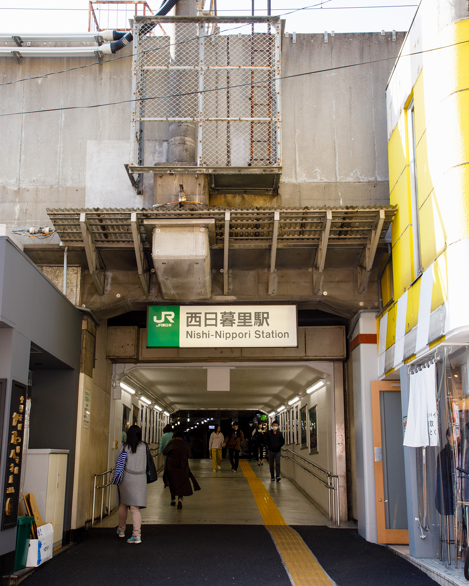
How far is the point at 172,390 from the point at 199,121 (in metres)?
10.8

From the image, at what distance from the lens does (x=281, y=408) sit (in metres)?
19.4

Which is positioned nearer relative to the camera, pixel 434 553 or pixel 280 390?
pixel 434 553

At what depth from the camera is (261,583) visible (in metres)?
5.51

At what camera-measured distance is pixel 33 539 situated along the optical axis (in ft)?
19.6

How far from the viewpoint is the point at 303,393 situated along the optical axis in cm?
1422

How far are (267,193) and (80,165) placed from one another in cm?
323

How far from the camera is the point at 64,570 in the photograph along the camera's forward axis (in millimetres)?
6000

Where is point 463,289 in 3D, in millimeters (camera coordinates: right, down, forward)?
(2137, -35, 4957)

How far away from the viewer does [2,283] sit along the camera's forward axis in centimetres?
529

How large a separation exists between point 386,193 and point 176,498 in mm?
7835

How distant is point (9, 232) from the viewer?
6.78 m

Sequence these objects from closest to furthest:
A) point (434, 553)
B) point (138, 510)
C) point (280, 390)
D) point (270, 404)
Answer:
point (434, 553), point (138, 510), point (280, 390), point (270, 404)

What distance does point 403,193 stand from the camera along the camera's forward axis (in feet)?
23.5

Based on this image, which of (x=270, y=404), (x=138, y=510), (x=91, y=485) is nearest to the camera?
(x=138, y=510)

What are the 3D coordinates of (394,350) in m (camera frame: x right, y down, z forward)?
(2.19, 0.78, 7.27)

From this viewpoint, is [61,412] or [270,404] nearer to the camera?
[61,412]

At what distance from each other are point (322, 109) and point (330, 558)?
7.05m

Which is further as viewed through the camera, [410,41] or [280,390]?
[280,390]

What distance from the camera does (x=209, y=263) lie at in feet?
26.2

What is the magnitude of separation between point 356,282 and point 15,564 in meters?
6.01

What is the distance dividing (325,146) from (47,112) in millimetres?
4847

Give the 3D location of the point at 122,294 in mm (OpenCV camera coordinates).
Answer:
(-1813, 22, 8625)
